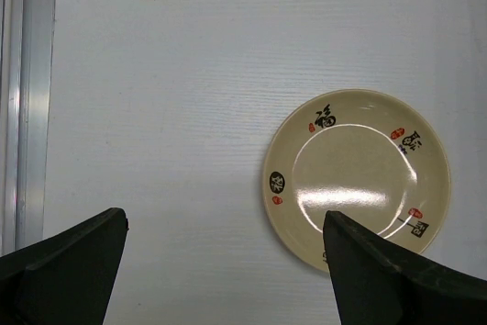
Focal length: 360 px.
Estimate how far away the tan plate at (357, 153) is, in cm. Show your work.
Actual size ≈ 15.1 cm
Edges: (263, 194), (446, 158)
Apparent size = √((446 − 263)² + (194 − 158)²) = 187 px
Depth = focal length × actual size / apparent size = 360 × 15.1 / 187 = 29.1 cm
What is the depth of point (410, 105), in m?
0.307
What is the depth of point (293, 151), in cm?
29.9
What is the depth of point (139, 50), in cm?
31.3
